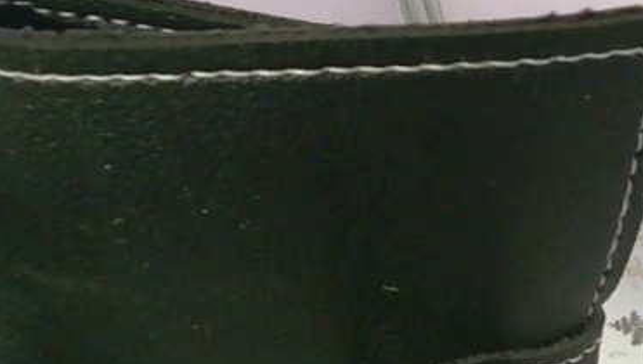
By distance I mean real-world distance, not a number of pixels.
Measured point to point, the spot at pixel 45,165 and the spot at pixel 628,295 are 20.3 inches apart.
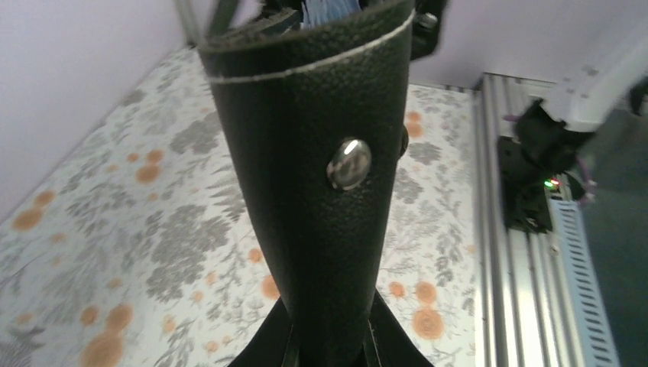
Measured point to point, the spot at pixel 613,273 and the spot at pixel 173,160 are 27.9 inches apart.
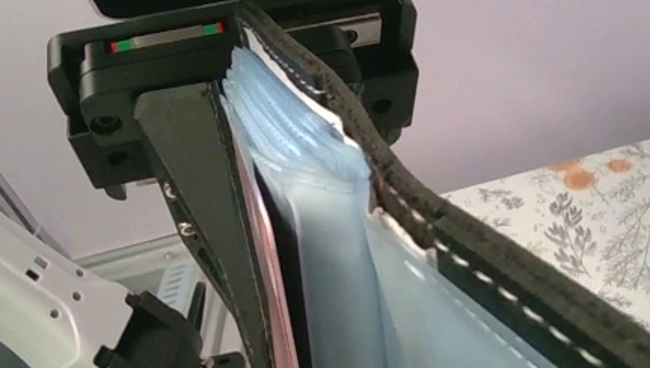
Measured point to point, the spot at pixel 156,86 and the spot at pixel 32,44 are 21.6 inches apart.
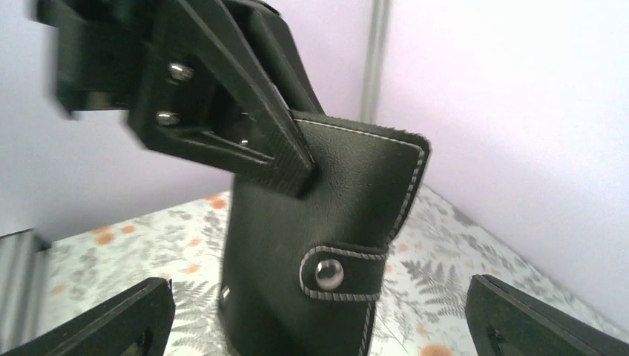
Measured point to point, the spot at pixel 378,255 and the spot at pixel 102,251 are 22.8 inches apart.
